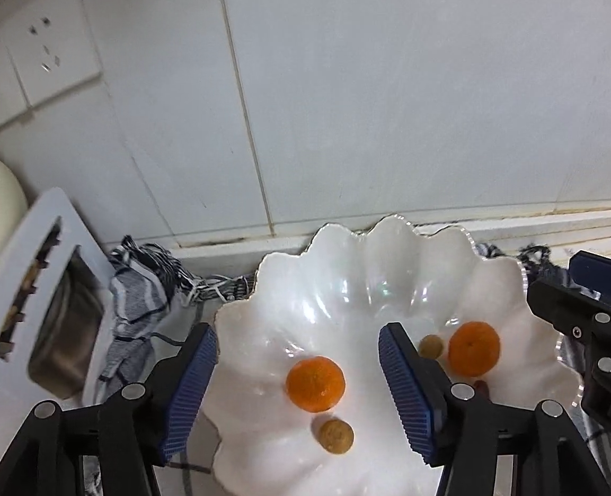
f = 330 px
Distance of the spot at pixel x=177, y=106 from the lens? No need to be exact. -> 22 centimetres
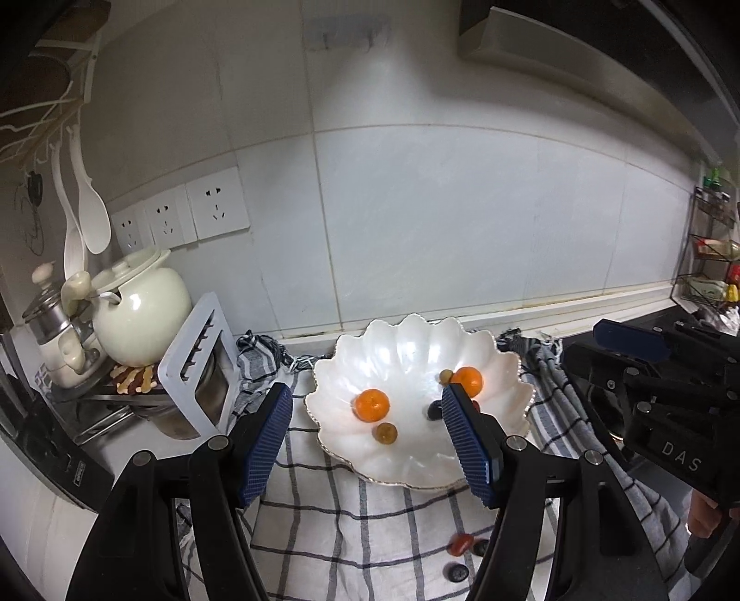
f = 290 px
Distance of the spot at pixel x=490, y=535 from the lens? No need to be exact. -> 21 centimetres
